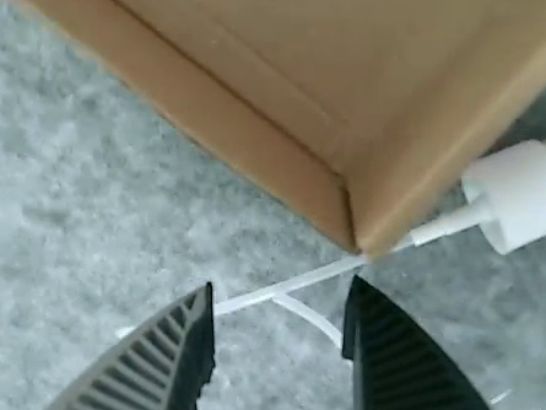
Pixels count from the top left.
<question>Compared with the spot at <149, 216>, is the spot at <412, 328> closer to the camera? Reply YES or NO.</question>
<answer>YES</answer>
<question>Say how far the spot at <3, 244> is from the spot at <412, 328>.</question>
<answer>5.4 in</answer>
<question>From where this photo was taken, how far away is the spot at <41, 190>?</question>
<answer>6.9 in</answer>
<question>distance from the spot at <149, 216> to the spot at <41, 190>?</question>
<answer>1.4 in</answer>
